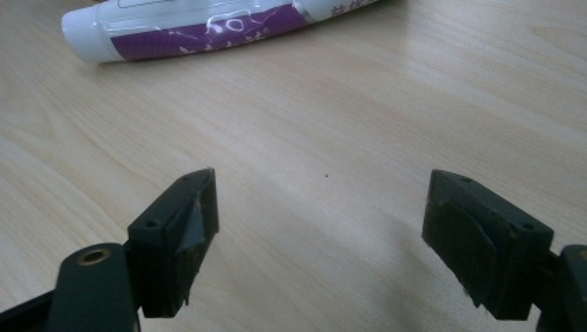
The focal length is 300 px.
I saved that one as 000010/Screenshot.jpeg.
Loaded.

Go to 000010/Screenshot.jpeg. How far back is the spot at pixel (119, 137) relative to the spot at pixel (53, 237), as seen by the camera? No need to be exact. About 2 centimeters further away.
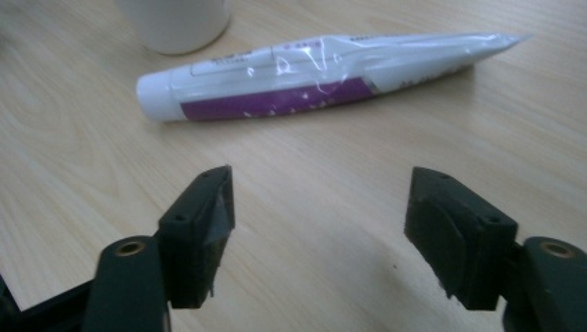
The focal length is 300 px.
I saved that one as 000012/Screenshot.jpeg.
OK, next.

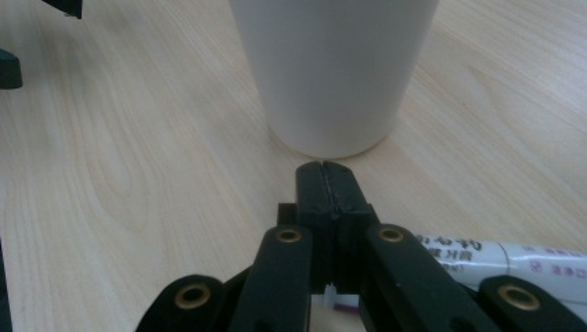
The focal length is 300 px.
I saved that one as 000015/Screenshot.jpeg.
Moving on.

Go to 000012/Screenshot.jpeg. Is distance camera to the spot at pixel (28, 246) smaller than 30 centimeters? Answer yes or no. Yes.
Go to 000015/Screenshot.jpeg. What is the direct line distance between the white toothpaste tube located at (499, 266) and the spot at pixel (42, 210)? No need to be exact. Best guess: 20 centimeters.
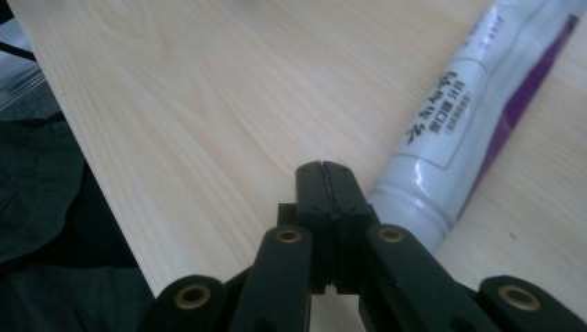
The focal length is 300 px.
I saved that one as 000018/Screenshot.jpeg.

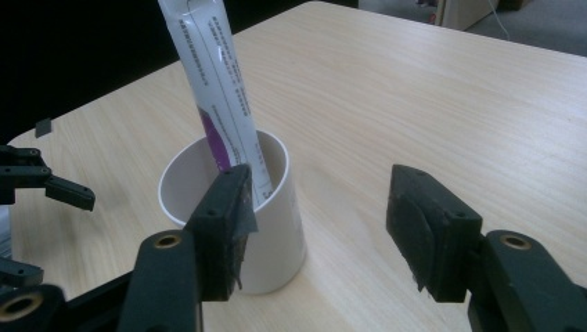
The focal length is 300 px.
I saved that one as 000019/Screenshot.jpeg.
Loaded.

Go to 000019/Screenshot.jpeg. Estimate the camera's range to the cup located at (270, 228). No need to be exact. The depth is 16 centimeters.
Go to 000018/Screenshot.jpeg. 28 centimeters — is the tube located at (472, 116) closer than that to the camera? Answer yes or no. Yes.
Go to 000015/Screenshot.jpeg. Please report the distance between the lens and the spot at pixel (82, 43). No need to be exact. Its depth is about 22 centimeters.
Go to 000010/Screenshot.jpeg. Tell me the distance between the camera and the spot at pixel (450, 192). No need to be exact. It's roughly 8 centimeters from the lens.
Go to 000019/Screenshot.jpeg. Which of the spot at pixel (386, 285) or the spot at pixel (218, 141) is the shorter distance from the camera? The spot at pixel (218, 141) is nearer.
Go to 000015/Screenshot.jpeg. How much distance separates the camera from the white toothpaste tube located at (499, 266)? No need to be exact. That's 8 centimeters.
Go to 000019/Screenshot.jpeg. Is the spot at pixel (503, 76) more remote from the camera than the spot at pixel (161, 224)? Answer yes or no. Yes.
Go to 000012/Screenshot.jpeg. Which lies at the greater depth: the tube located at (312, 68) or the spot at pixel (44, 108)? I'd go with the spot at pixel (44, 108).
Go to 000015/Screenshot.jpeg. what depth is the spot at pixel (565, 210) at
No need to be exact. Somewhere near 13 centimeters.
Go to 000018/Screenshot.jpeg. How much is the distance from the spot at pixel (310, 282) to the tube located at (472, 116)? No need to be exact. It's about 10 centimeters.
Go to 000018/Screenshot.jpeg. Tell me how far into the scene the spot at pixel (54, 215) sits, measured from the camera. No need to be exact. About 24 centimeters from the camera.
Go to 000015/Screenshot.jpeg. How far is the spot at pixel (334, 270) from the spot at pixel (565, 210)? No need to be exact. Straight line: 12 centimeters.
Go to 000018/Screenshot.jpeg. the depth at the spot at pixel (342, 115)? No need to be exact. 14 centimeters, roughly.
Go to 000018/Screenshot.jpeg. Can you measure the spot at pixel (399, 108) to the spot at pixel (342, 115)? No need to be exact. roughly 3 centimeters
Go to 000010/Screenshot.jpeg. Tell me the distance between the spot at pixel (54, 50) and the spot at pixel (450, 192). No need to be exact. I'd say 24 centimeters.
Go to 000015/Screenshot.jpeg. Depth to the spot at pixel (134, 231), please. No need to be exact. Roughly 15 centimeters.
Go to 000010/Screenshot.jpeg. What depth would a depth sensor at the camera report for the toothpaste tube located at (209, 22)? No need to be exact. I'd say 16 centimeters.
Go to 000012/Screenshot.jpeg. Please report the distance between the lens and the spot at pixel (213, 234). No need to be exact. Approximately 8 centimeters.
